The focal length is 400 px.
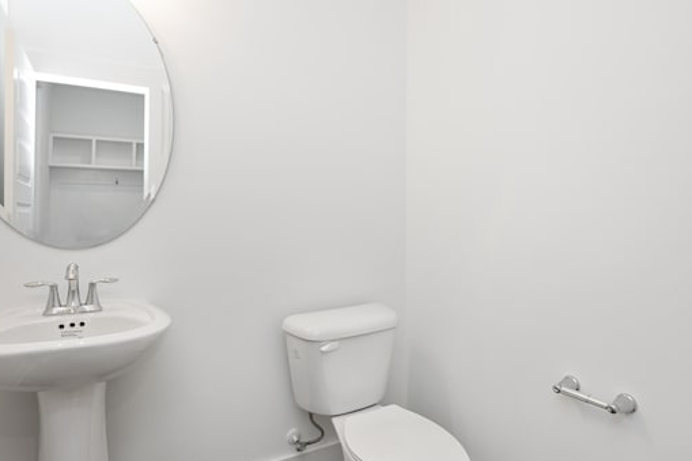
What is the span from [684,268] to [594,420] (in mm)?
505

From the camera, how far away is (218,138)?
1.46 meters

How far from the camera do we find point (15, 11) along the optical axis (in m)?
1.16

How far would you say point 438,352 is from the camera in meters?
1.75

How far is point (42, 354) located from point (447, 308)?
54.1 inches

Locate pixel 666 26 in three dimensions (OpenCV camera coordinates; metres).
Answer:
(0.80, -0.51, 1.04)

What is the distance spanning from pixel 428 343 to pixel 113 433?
125 centimetres

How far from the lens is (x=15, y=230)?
117 cm

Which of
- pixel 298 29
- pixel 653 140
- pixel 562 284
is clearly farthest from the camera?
pixel 298 29

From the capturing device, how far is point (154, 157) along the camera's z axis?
1.35 metres

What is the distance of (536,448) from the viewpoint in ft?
4.47

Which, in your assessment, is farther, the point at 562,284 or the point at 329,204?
the point at 329,204

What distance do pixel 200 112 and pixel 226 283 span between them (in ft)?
2.07

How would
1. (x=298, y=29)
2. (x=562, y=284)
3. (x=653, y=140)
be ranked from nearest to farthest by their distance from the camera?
(x=653, y=140), (x=562, y=284), (x=298, y=29)

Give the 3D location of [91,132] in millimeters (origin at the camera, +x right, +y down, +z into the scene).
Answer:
(-842, -324, 1291)

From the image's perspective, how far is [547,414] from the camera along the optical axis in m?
1.33

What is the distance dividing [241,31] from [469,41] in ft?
2.89

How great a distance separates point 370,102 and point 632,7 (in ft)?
3.14

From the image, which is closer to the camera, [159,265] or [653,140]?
[653,140]

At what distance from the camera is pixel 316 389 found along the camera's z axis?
147cm

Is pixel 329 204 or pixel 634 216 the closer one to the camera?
pixel 634 216

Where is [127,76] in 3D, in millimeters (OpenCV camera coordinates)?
(-735, -515, 1310)

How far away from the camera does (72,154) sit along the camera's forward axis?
1.28m
